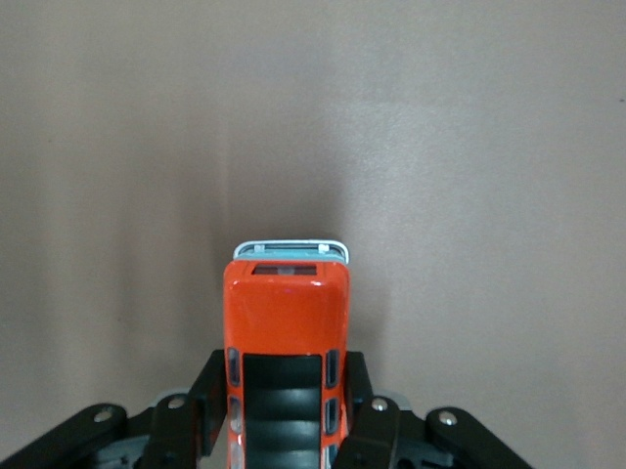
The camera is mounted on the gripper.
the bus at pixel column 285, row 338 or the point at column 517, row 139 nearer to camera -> The bus at pixel column 285, row 338
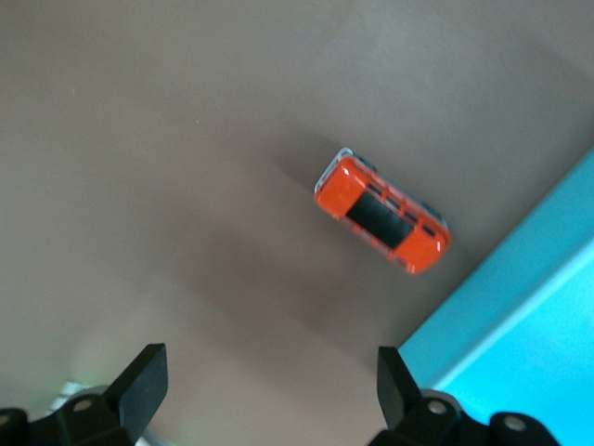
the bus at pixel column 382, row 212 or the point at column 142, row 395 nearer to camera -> The point at column 142, row 395
